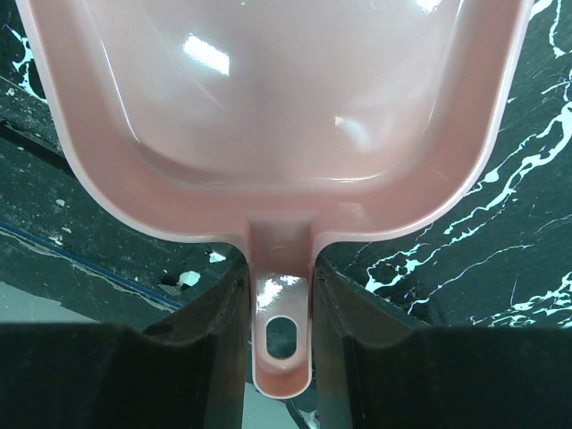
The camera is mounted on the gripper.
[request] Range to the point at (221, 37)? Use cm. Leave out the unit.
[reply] 12.2
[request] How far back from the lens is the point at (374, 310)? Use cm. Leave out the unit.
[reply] 8.8
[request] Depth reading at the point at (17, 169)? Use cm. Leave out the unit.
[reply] 19.6
